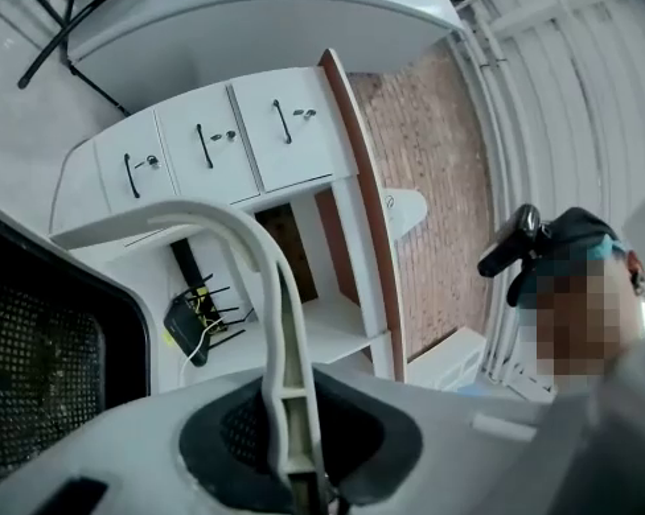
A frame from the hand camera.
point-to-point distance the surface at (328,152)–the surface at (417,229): 1051 mm
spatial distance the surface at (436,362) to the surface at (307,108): 1828 mm
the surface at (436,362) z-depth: 1415 mm
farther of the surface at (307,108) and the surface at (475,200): the surface at (475,200)
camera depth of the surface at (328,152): 475 mm
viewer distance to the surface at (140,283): 479 mm
